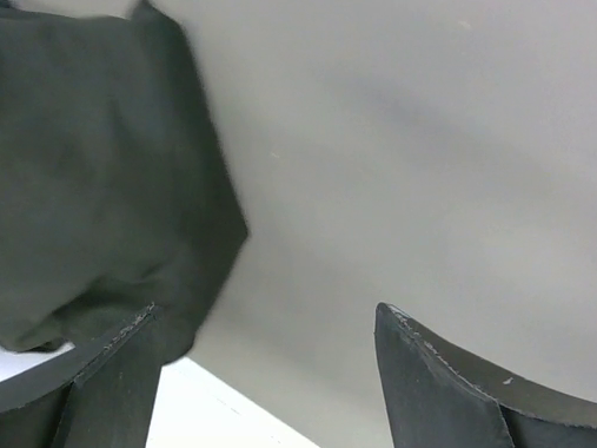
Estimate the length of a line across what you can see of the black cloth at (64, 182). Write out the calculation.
Real span ≈ 17.6 cm
Edges: (64, 17), (64, 342)
Apparent span = 342 - 17 = 325 px
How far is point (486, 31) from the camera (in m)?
0.18
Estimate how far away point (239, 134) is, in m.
0.25
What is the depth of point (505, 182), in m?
0.20
